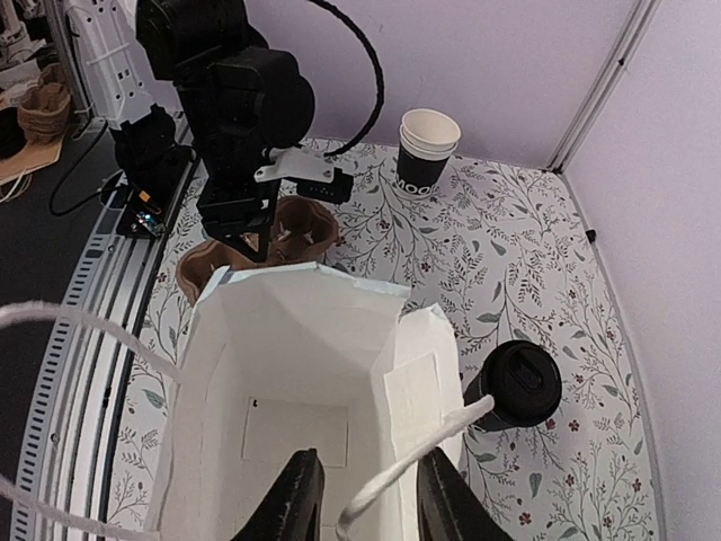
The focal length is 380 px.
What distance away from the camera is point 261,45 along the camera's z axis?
289mm

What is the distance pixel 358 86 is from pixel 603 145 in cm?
48.2

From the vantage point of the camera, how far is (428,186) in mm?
585

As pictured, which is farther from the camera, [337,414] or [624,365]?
[624,365]

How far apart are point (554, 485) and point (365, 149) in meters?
0.604

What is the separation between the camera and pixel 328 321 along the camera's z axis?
24.5 centimetres

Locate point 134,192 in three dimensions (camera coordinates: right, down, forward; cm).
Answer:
(-34.2, -11.4, 50.1)

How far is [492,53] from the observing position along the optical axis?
0.577 metres

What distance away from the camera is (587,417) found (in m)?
0.433

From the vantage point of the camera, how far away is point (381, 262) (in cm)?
53.1

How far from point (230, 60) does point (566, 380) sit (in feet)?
1.750

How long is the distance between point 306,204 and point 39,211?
1.568ft

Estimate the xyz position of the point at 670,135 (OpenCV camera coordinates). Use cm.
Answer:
(48.5, -20.7, 44.3)

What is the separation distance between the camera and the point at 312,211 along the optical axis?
0.512 metres

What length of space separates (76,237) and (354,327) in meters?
0.499

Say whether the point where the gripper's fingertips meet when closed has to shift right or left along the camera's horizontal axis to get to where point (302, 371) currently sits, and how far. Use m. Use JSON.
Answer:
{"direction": "left", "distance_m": 0.052}

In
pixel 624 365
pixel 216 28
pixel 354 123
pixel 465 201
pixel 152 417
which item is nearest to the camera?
pixel 216 28

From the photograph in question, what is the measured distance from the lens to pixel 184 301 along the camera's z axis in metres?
0.454

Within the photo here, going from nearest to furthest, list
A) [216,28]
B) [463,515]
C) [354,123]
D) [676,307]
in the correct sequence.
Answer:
[463,515]
[216,28]
[676,307]
[354,123]

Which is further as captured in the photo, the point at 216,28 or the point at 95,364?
the point at 95,364

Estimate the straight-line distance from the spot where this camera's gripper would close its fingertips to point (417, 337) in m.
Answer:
0.126

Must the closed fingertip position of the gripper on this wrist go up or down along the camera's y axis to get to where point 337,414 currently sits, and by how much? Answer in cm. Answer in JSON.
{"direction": "down", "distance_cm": 10.3}

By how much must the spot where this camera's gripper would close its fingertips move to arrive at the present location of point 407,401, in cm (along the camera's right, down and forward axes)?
(2.4, 2.3, 11.3)

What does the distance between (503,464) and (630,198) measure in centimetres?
48.7

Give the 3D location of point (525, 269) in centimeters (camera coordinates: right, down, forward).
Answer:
(25.4, 0.3, 56.1)

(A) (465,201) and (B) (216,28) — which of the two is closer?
(B) (216,28)

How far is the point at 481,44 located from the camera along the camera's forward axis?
564mm
